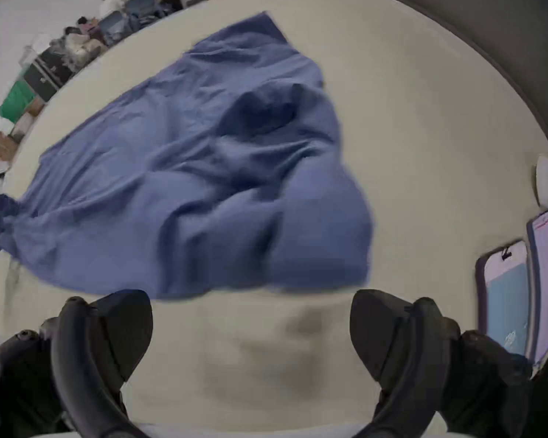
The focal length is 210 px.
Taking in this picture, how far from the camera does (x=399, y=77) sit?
20.1 cm

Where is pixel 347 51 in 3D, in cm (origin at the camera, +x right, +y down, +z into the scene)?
(11.8, -24.2, 23.3)

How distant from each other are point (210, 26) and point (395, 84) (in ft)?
1.632

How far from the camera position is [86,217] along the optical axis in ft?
0.702

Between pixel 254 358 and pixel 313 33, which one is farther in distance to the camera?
pixel 313 33

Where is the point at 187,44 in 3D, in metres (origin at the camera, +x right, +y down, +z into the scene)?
(-0.194, -0.408, 0.347)

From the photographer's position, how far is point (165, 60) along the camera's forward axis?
1.097ft

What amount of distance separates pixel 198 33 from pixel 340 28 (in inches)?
13.94

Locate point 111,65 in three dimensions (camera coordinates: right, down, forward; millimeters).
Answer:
(-605, -580, 481)

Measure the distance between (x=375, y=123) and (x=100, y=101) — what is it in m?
0.592

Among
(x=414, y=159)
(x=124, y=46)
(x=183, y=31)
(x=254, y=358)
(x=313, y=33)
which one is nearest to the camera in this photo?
(x=254, y=358)

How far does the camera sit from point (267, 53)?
0.234m

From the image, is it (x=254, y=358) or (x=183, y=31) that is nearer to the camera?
(x=254, y=358)

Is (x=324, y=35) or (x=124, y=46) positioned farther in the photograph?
(x=124, y=46)

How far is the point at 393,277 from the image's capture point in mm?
144

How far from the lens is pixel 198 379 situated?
13.4cm

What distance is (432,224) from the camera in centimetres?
14.8

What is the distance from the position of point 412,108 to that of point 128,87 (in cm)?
52.2

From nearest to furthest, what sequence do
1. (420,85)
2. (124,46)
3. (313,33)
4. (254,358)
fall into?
(254,358), (420,85), (313,33), (124,46)

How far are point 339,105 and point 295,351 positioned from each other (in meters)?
0.229

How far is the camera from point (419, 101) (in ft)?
0.602

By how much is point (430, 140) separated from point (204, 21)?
0.684 m

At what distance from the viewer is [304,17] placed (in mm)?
304
